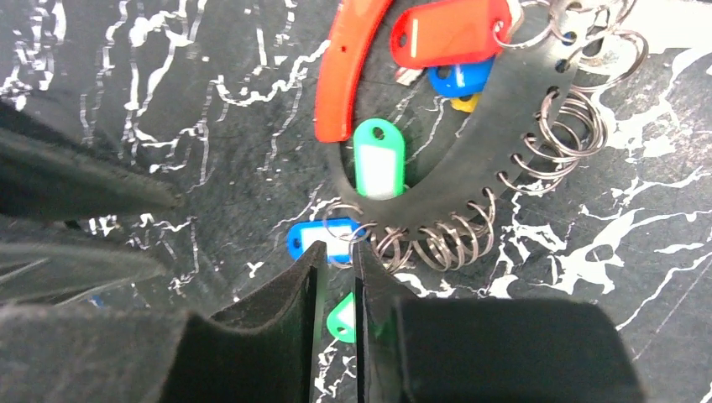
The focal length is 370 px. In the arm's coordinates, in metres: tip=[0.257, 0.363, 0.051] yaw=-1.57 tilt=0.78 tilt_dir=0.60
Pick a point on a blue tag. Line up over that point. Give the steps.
Blue tag: pixel (458, 80)
Where the gripper would land: (366, 230)
Offset right in the picture ≈ 0.039 m
Offset up in the picture ≈ 0.065 m
Picture right, in the arm's axes = (cos(yaw), sin(yaw)) = (cos(-1.57), sin(-1.57)) = (0.001, -1.000)
Picture up, in the arm's axes = (-sin(yaw), cos(yaw)) = (1.000, 0.001)
Move = offset right × picture right + offset up × picture up = 0.039 × (0.001, -1.000) + 0.065 × (1.000, 0.001) = (0.065, -0.039) m
Target = tip + move = (0.257, 0.363) + (0.065, -0.039) = (0.322, 0.324) m
Distance to move = √(0.065² + (-0.039)²) = 0.076 m
Lined up before the move (within 0.02 m)? 0.076 ≥ 0.02, so no
